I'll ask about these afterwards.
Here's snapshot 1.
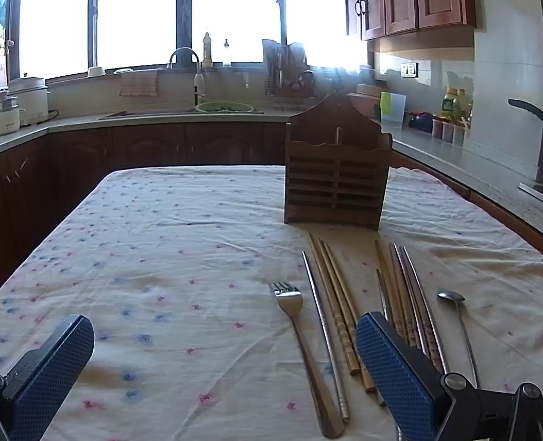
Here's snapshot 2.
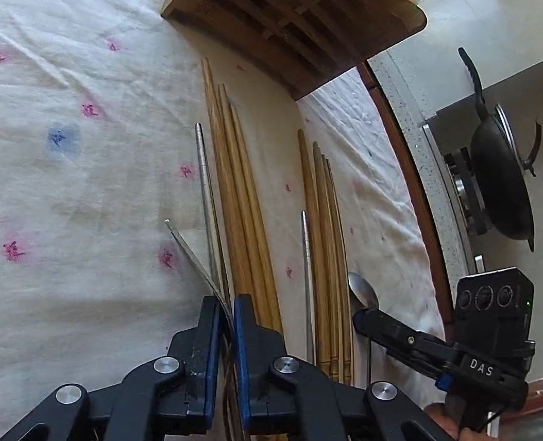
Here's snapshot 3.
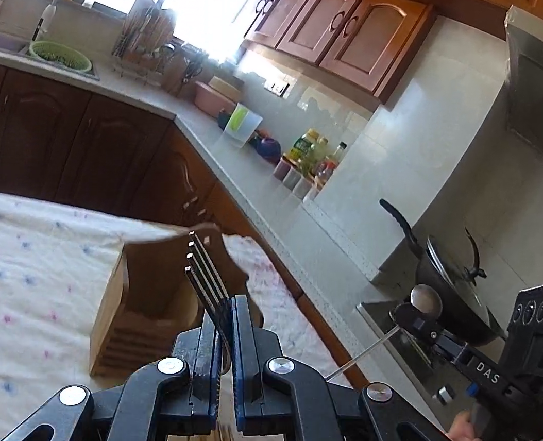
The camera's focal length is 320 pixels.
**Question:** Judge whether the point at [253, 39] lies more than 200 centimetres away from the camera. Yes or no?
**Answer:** No

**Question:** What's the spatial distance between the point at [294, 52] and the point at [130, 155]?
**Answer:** Approximately 81.8 centimetres

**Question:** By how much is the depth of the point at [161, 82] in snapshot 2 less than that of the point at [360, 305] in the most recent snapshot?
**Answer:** 54.0 centimetres

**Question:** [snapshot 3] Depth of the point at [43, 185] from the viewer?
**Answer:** Approximately 106.0 centimetres

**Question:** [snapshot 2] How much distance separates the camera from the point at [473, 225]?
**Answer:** Approximately 64.1 centimetres

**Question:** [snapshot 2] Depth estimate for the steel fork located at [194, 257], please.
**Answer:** Approximately 12.6 centimetres

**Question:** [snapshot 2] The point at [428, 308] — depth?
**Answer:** Approximately 40.2 centimetres

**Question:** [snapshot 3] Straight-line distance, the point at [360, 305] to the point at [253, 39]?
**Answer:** Approximately 134.9 centimetres

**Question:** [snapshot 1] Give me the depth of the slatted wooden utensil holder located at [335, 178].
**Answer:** Approximately 42.5 centimetres

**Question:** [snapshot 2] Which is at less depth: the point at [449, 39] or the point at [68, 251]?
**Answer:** The point at [68, 251]

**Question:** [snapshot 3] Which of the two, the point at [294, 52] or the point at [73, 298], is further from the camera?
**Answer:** The point at [294, 52]

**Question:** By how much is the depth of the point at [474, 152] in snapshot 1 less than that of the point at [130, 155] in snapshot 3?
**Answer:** 26.8 centimetres

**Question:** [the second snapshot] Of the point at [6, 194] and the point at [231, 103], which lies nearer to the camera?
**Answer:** The point at [6, 194]

